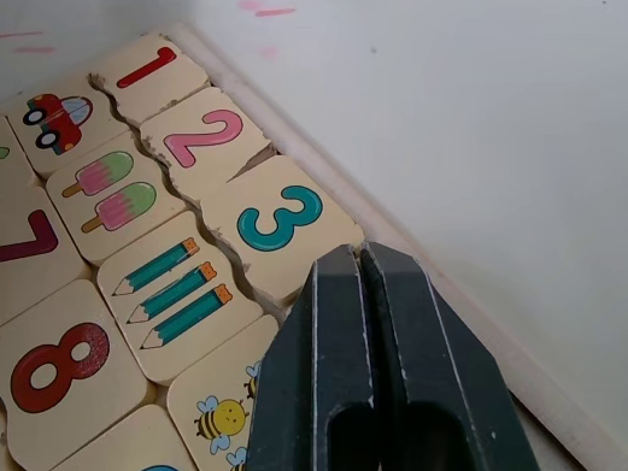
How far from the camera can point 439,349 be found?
0.215 ft

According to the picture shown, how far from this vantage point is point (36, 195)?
0.124m

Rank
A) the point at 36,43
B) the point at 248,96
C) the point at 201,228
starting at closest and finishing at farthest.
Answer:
the point at 201,228, the point at 248,96, the point at 36,43

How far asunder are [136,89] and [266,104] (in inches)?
1.58

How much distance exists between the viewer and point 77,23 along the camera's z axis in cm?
17.5

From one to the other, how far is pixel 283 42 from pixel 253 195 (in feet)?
0.217

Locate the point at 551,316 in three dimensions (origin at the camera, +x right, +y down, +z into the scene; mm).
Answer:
(50, 17, 98)

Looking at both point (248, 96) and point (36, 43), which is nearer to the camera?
point (248, 96)

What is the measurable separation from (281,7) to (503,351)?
0.442 ft

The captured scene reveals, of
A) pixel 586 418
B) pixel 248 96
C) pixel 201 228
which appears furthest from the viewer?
pixel 248 96

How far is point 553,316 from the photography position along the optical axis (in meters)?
0.098

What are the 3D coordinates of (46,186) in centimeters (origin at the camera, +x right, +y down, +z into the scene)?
(-7.2, -1.3, 12.6)

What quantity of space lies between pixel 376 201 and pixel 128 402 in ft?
0.233

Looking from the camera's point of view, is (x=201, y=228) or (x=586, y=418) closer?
(x=586, y=418)

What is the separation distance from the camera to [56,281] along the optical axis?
110 mm

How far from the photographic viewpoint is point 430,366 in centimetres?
6.2

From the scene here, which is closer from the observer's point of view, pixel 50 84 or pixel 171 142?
pixel 171 142

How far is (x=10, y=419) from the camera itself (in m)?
0.094

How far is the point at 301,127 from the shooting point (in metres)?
0.134

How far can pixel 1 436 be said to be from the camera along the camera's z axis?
0.093 metres

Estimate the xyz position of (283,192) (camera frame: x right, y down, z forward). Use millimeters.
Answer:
(-8, -11, 117)

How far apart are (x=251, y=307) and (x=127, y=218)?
0.136 ft

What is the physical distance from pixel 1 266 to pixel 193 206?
49mm
